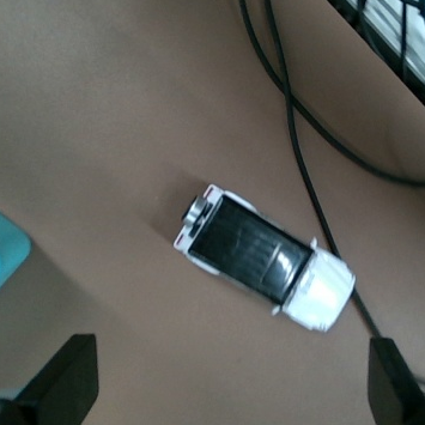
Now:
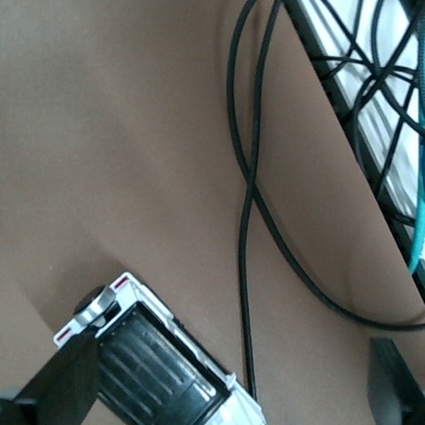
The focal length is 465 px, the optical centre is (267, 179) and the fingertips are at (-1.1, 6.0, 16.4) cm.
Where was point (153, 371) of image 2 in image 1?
[250, 244]
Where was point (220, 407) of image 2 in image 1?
[310, 265]
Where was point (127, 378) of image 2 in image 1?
[232, 252]
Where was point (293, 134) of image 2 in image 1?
[312, 45]
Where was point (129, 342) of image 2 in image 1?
[225, 226]
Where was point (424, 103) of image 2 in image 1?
out of view
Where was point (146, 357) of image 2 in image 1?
[241, 235]
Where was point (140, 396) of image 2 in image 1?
[245, 263]
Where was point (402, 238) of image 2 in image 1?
out of view
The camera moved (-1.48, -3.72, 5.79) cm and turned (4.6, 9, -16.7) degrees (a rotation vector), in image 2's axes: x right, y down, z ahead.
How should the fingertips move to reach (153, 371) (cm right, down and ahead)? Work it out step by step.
Match in image 1: (250, 244)
Lens distortion: small
With the camera's turn undone = (250, 244) rotated by (-4.6, -9, 16.7) degrees = (152, 265)
Parallax in y = 265 - 371 = -106 px
Pixels from centre = 265 - 179 = 86 px
Depth = (focal length * move down - pixels from centre * move ahead) / parallax = (465 * (-3.72) - 86 * 5.79) / (-106) = (-1729.8 - 497.94) / (-106) = -2227.74 / (-106) = 21.0 cm
Right of the camera = (x - centre x) * depth / focal length = (153 - 267) * 21.0 / 465 = -5.1 cm
Down from the camera = (y - centre y) * depth / focal length = (371 - 179) * 21.0 / 465 = 8.7 cm
Offset = (right, down, depth) - fingertips = (-5.1, 8.7, 21.0) - (-1.1, 6.0, 16.4) = (-4.0, 2.7, 4.6) cm
Between the fingers? no
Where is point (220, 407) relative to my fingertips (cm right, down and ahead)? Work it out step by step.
Match in image 1: (310, 265)
Lens distortion: small
With the camera's turn undone = (310, 265) rotated by (-4.6, -9, 16.7) degrees = (205, 302)
Parallax in y = 302 - 407 = -105 px
Pixels from centre = 302 - 179 = 123 px
Depth = (focal length * move down - pixels from centre * move ahead) / parallax = (465 * (-3.72) - 123 * 5.79) / (-105) = (-1729.8 - 712.17) / (-105) = -2441.97 / (-105) = 23.3 cm
Right of the camera = (x - centre x) * depth / focal length = (220 - 267) * 23.3 / 465 = -2.4 cm
Down from the camera = (y - centre y) * depth / focal length = (407 - 179) * 23.3 / 465 = 11.4 cm
Offset = (right, down, depth) - fingertips = (-2.4, 11.4, 23.3) - (-1.1, 6.0, 16.4) = (-1.3, 5.4, 6.9) cm
Between the fingers? no
